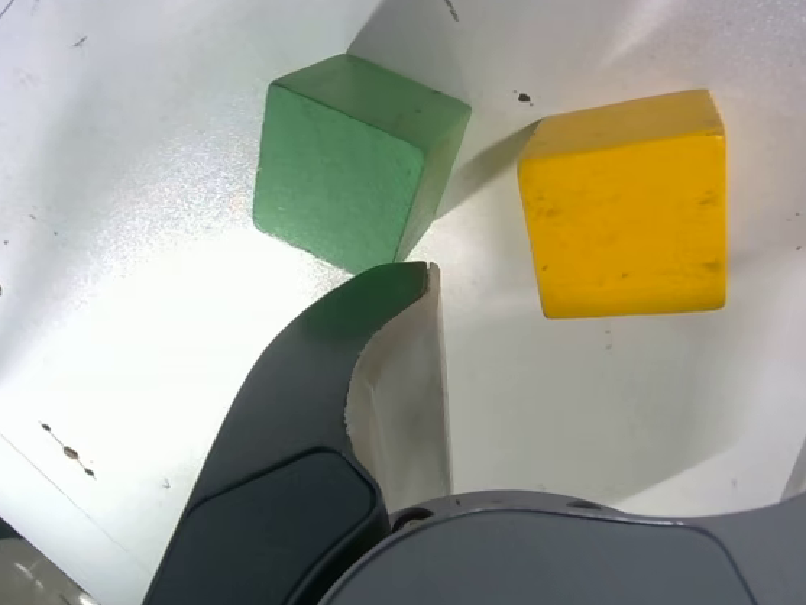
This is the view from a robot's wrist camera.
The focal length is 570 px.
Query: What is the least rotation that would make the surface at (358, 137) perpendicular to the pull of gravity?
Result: 4 degrees.
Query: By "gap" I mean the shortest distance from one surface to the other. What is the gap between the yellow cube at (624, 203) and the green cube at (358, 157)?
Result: 19 mm.
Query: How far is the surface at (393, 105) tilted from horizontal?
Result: 89 degrees.
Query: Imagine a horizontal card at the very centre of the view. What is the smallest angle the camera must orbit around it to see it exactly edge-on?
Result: 52 degrees.
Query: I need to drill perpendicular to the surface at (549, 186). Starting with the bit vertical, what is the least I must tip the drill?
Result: 2 degrees.
